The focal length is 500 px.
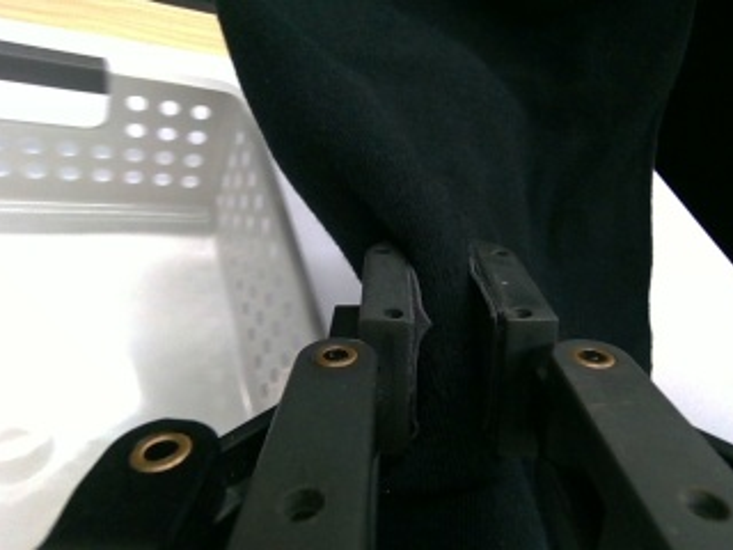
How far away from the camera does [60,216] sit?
276mm

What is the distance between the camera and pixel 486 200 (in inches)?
6.46

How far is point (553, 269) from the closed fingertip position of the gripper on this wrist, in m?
0.089

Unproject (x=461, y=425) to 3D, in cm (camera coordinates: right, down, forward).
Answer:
(1.8, 2.8, 9.3)

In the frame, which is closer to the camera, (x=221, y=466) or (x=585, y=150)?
(x=221, y=466)

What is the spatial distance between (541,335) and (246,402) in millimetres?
200

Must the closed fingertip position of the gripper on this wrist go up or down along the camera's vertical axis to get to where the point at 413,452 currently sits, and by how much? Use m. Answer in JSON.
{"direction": "down", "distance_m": 0.031}

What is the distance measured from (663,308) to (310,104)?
0.451m

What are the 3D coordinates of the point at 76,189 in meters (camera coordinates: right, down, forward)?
(-0.154, -0.046, 0.276)

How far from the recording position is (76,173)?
0.271m

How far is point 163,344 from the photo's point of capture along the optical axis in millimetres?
255

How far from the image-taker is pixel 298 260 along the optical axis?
21.2 centimetres

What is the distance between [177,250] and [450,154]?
0.609ft

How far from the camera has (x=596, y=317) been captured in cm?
18.3

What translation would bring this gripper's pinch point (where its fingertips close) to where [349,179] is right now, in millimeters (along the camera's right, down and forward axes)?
(-22, -24, 5)

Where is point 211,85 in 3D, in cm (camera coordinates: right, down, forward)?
(-7.8, -9.6, 25.9)

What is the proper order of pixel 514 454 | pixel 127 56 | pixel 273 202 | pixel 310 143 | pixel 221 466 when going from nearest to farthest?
1. pixel 221 466
2. pixel 514 454
3. pixel 310 143
4. pixel 273 202
5. pixel 127 56

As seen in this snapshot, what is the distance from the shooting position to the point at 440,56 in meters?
0.181

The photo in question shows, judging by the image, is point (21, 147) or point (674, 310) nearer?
point (21, 147)

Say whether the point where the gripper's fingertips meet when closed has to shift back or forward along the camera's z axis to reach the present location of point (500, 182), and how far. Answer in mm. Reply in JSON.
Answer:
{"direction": "forward", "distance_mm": 61}

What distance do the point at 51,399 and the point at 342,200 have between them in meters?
0.179

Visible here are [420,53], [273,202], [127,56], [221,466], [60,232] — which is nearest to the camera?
[221,466]

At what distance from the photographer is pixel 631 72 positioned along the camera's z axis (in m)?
0.185

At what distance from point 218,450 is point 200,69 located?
1.303ft

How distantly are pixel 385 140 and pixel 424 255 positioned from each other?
3.1cm

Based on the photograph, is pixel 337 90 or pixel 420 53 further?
pixel 420 53

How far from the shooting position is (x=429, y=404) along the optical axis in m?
0.094
